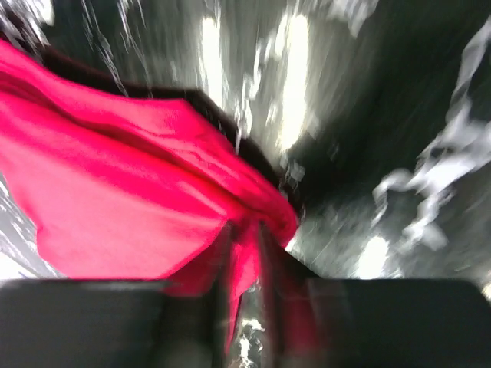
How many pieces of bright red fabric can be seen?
There is one piece of bright red fabric.
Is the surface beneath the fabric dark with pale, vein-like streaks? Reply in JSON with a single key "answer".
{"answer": "yes"}
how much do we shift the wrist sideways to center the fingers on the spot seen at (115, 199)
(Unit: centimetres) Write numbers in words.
left: seven centimetres
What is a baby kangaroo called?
A joey
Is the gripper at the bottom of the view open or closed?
Closed or nearly closed
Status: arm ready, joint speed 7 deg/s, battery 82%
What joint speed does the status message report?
The reported joint speed is 7 deg/s.
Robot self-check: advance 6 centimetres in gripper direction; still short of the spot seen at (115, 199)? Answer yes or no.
no
